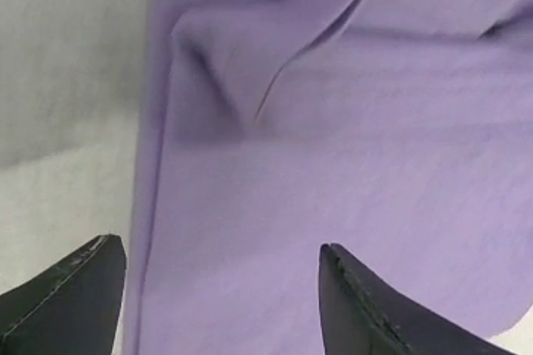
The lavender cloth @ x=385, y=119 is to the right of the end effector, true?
Yes

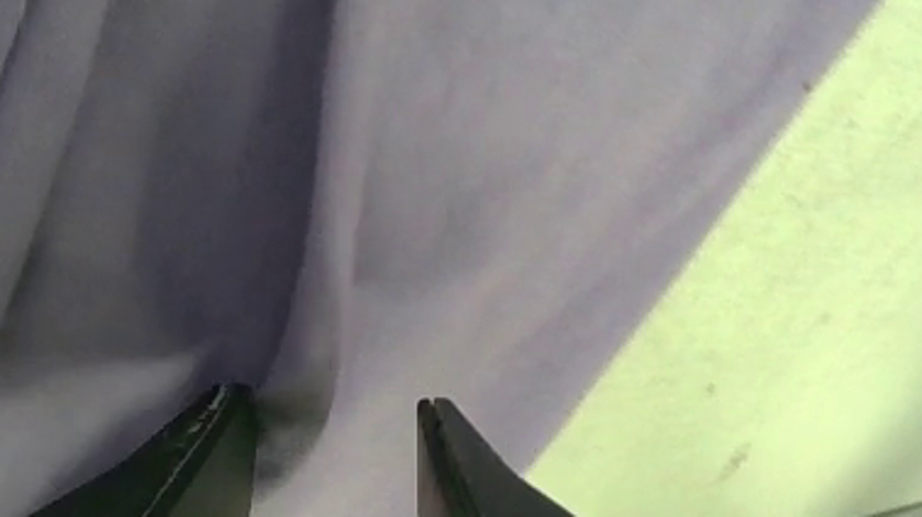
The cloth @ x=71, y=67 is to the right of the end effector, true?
No

